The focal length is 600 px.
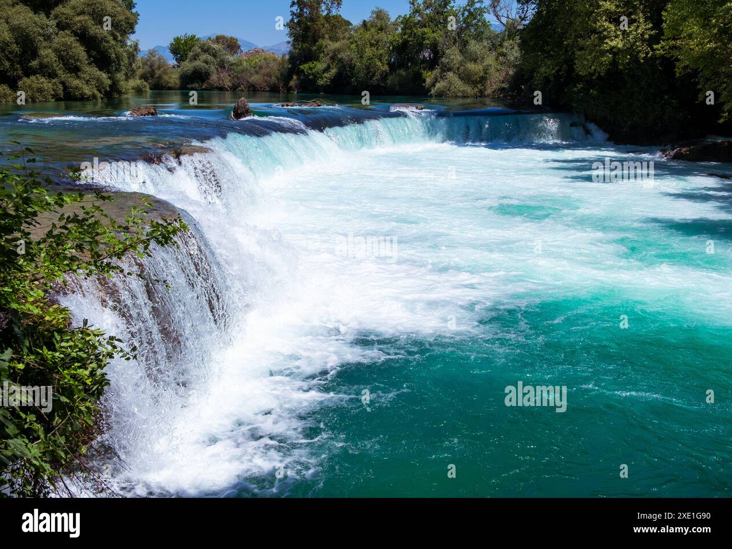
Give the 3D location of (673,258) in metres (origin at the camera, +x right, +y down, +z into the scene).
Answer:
(4.75, -0.24, 9.24)

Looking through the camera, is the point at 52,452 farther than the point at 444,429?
No

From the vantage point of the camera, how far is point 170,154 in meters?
10.7

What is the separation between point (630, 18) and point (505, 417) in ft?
66.5

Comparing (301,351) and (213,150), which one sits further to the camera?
(213,150)

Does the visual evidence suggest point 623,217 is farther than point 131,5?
No

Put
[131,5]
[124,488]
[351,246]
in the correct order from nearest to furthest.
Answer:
[124,488]
[351,246]
[131,5]

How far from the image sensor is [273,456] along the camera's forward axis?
459 centimetres

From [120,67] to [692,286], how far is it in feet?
101

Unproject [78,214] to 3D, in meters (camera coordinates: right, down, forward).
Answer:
(-2.98, -0.62, 6.21)

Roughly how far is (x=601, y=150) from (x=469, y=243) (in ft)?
46.0

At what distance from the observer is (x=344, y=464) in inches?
178

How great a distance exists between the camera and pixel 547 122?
23.6 m

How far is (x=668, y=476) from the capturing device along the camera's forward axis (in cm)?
440

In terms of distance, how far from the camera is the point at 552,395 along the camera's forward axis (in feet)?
17.8

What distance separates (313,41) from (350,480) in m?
53.4

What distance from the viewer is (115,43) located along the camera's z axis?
30.3 metres

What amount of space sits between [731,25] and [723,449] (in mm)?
13396

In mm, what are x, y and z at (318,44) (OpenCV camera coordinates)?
(-4055, -19575, 50908)

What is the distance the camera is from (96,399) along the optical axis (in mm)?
3950

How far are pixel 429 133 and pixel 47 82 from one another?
17306 millimetres

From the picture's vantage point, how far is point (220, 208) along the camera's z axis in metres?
10.6

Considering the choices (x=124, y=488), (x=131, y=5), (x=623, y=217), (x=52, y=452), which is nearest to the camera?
(x=52, y=452)
